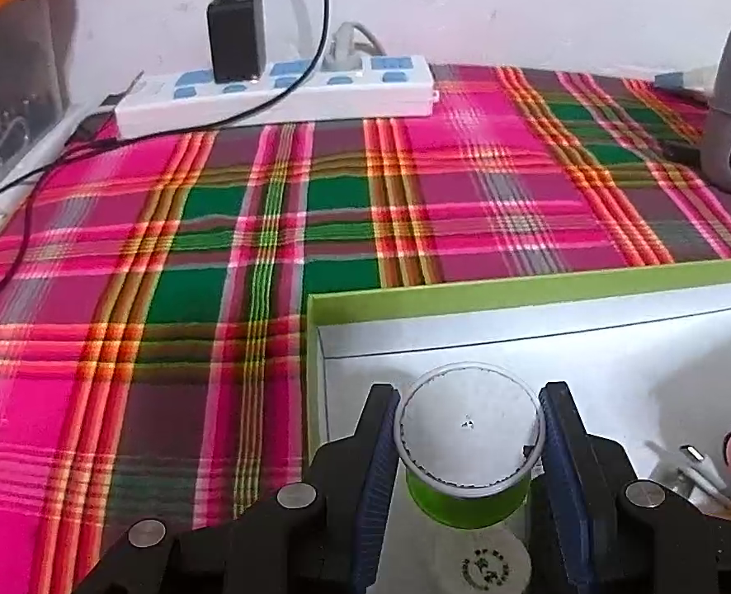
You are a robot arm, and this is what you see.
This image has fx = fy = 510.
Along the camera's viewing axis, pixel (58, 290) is 24 centimetres out.
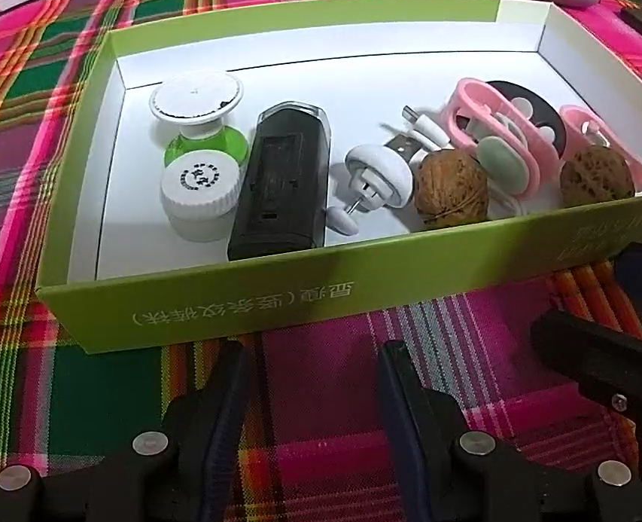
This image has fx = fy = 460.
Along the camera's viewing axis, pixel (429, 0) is 21 centimetres out.
